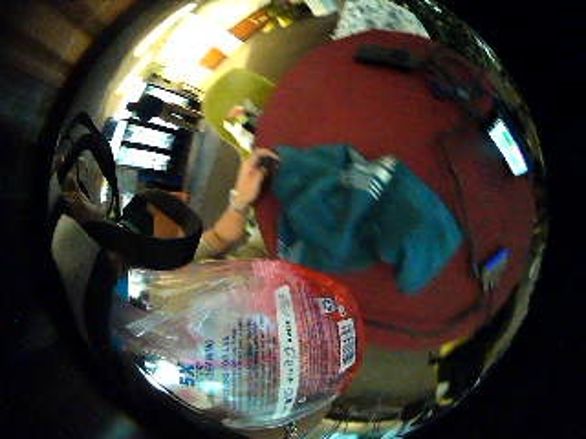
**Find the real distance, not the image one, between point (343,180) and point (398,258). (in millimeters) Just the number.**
132

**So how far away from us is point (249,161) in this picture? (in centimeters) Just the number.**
27.8

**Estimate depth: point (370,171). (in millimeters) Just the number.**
168

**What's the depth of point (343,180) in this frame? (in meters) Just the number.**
0.190

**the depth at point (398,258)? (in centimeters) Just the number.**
14.9

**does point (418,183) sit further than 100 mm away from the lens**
yep

